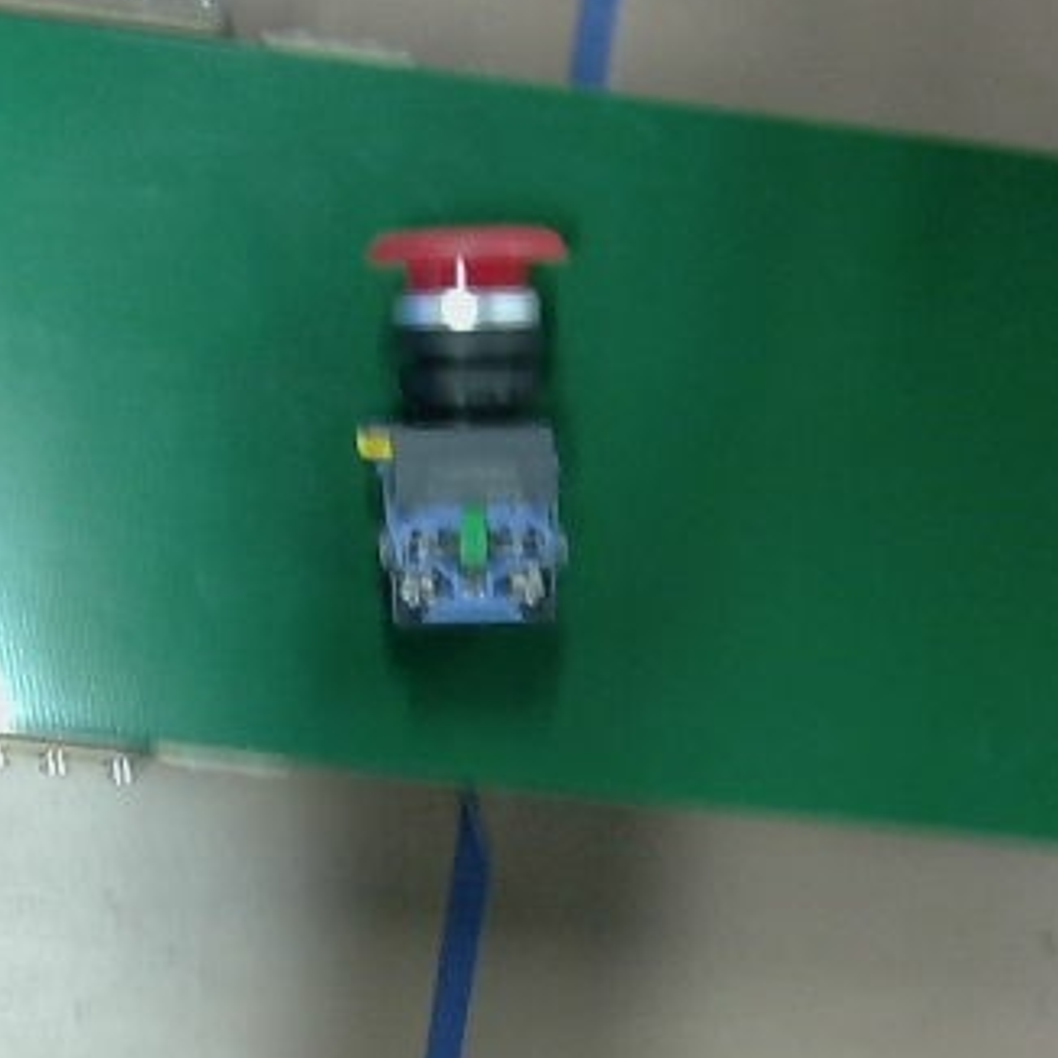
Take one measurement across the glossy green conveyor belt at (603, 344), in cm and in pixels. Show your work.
Actual size ~ 14.8 cm
Endpoints: (556, 789), (630, 102)
Size in pixels = sqrt((630 - 556)**2 + (789 - 102)**2) = 691 px
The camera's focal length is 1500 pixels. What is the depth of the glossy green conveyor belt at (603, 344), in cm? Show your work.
Depth = focal length * actual size / size in pixels = 1500 * 14.8 / 691 = 32.1 cm
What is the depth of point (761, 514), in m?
0.33
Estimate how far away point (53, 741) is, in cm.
33.5
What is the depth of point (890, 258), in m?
0.32
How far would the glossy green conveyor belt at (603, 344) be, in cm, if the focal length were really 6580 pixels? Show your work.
Depth = focal length * actual size / size in pixels = 6580 * 14.8 / 691 = 140.9 cm
